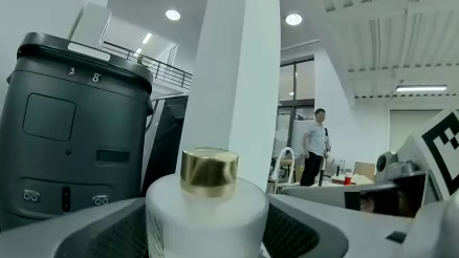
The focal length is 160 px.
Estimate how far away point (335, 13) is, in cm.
151.2
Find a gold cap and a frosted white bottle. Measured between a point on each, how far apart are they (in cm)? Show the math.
Gold cap: at (210, 170), depth ≈ 6.8 cm
Frosted white bottle: at (206, 235), depth ≈ 5.7 cm
Difference in the image plane ≈ 2.5 cm
Depth difference = 6.8 - 5.7 = 1.1 cm
Straight-line distance = √(difference in the image plane² + depth difference²) = √(2.5² + 1.1²) = 2.7 cm
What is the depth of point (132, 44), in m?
5.17
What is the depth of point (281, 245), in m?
0.06
